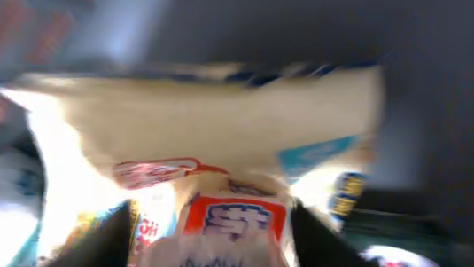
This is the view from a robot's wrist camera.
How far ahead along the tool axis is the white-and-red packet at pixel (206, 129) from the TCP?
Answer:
22 millimeters.
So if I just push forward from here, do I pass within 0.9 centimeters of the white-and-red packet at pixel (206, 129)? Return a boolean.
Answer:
False
